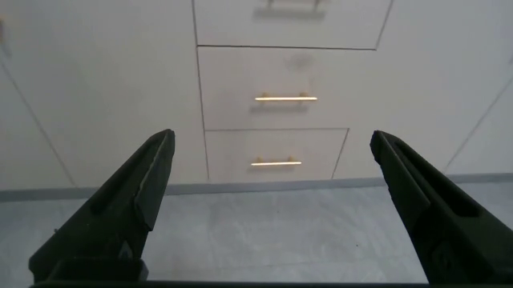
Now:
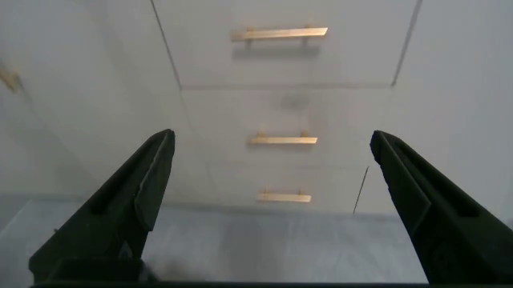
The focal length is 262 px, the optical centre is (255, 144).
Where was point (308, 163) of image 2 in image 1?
[301, 126]
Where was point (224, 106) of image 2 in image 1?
[237, 66]
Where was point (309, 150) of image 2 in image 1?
[306, 111]
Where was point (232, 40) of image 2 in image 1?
[259, 0]
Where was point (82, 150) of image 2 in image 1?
[60, 125]
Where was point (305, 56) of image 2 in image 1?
[315, 19]
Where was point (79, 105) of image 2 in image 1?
[78, 63]
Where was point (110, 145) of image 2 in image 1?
[99, 115]
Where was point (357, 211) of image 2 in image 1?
[336, 176]
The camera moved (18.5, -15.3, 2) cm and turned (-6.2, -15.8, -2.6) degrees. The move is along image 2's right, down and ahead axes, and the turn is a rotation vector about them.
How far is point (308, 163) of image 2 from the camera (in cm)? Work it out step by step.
Match in image 1: (301, 126)
Lens distortion: small
Without the rotation = (301, 126) rotated by (6.2, 15.8, 2.6) degrees = (384, 98)
Disparity in x = 384 - 308 = 76 px
Pixels from centre = 384 - 255 = 129 px
Depth = (focal length × move right - pixels from centre × move ahead) / disparity = (262 × 18.5 - 129 × 2) / 76 = (4847 - 258) / 76 = 4589 / 76 = 60.4 cm
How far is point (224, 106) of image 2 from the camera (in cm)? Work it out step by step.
Match in image 1: (237, 66)
Lens distortion: small
Without the rotation = (237, 66) rotated by (6.2, 15.8, 2.6) degrees = (315, 33)
Disparity in x = 315 - 224 = 91 px
Pixels from centre = 315 - 255 = 60 px
Depth = (focal length × move right - pixels from centre × move ahead) / disparity = (262 × 18.5 - 60 × 2) / 91 = (4847 - 120) / 91 = 4727 / 91 = 51.9 cm
